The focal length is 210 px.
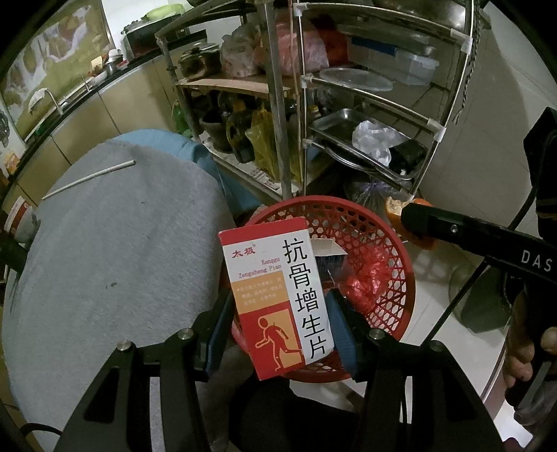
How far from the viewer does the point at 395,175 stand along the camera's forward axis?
0.40 meters

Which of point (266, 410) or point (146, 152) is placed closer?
point (266, 410)

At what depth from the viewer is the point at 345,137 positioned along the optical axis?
0.52 metres

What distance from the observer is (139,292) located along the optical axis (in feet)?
0.63

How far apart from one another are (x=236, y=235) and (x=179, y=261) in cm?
13.7

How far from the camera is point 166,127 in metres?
1.30

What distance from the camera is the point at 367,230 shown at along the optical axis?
0.29 m

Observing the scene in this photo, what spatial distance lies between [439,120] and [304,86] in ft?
0.99

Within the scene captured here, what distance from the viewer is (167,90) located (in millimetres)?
1095

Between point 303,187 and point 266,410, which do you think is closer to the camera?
point 266,410

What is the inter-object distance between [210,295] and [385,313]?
22.3 cm

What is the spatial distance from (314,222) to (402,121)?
2.063ft

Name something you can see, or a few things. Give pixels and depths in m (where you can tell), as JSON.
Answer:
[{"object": "red mesh basket", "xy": [393, 240]}, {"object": "white stick", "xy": [86, 178]}, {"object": "metal rack", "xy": [366, 122], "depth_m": 0.499}, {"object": "cup", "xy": [19, 217]}, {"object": "peel", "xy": [395, 207], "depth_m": 0.137}]

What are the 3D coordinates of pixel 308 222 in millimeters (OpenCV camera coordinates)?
(47, -25, 326)

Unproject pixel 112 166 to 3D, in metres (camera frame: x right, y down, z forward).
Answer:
(-0.354, -0.154, 0.337)

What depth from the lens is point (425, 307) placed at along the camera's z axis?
673 mm

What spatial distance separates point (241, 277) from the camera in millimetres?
97

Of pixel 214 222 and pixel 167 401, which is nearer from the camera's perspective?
pixel 167 401
